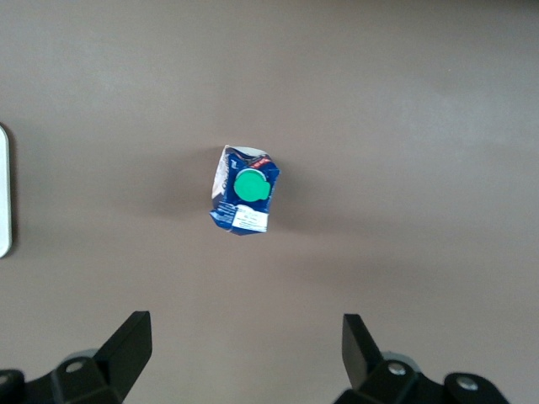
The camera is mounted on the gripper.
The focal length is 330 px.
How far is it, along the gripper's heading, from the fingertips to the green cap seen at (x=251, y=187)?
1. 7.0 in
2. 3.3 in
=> 1.
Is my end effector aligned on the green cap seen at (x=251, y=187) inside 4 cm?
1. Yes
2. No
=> 2.
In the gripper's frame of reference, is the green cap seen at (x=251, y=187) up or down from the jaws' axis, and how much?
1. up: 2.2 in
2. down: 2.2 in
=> 1.
